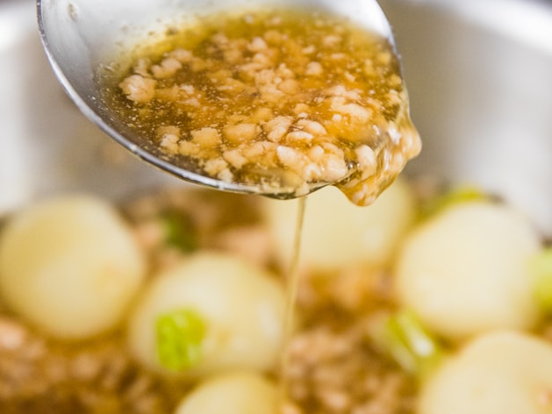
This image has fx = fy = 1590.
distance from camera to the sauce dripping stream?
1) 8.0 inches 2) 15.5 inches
2
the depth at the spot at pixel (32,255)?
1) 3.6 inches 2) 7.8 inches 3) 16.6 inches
3
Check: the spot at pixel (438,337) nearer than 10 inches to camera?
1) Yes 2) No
2
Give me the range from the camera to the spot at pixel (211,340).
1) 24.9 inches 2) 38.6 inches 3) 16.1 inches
3
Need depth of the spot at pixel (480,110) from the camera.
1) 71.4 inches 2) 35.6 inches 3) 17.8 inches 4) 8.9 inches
3
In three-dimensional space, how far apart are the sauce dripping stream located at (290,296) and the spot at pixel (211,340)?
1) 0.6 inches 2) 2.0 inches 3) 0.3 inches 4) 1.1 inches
4
